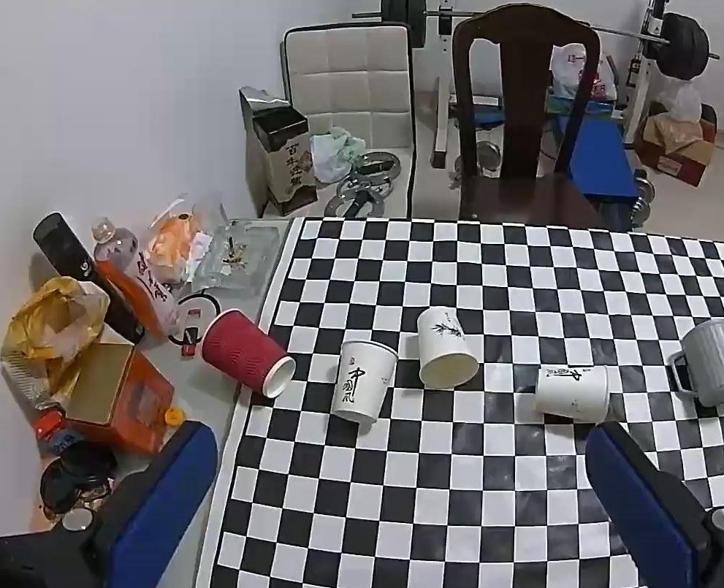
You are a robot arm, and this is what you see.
Where in the image can you see a white paper cup? Don't guess: give "skip" if it isn't shown. -> (364, 391)
Estimate how far from the lens the surface at (65, 79) is. I need it in cm. Leave out the unit. -> 50.0
In this picture, how far from the camera is the dark wooden chair, in cm? Leave out the unit. Don't guess: give "skip" if it isn't shown. -> 113.3
Do you think the surface at (219, 297) or the checkered table at (469, 529) is closer to the camera? Don't guess: give "skip" if it isn't shown. -> checkered table at (469, 529)
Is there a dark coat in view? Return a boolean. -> false
Find the red ribbed paper cup and give the pixel. Don't guess: give "skip" if it isn't shown. -> (246, 353)
Quick one: depth of the surface at (112, 23), in cm? Leave out the unit. -> 55.9
